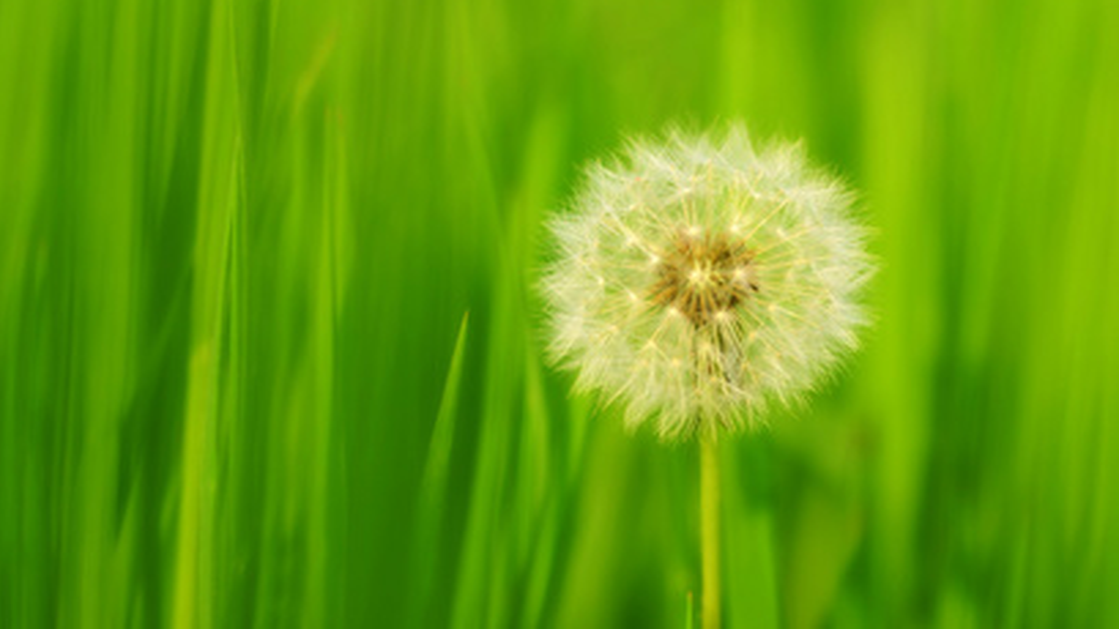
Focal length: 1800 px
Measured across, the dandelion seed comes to 4.3cm.
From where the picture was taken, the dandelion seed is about 23.1cm away.
